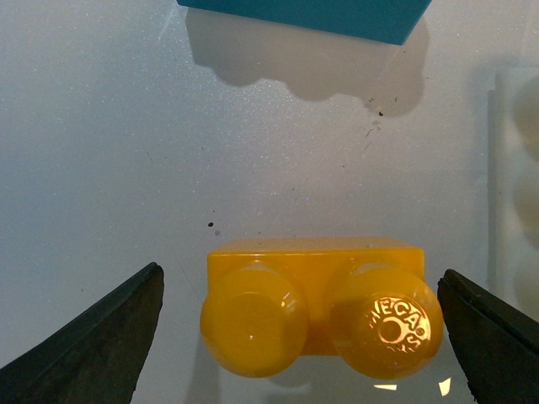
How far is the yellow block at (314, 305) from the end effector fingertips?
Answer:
13 mm
